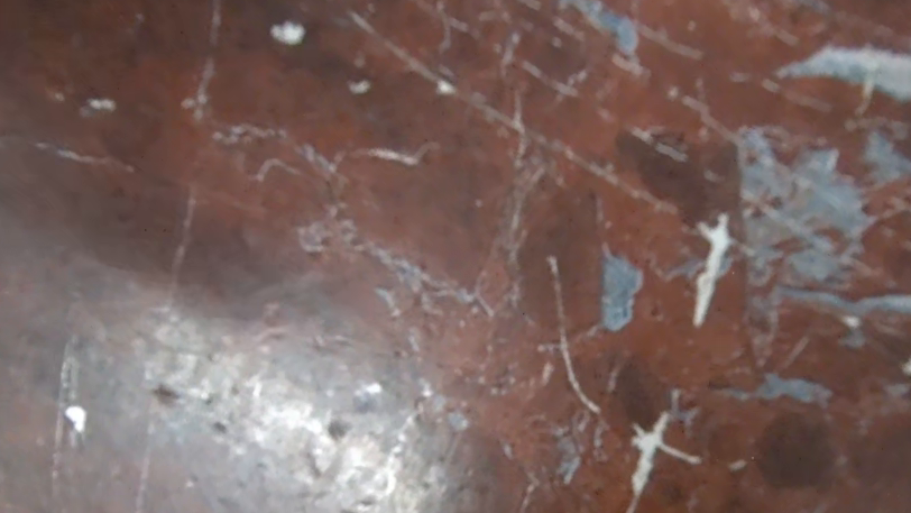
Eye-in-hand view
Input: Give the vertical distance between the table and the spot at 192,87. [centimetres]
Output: 0.0
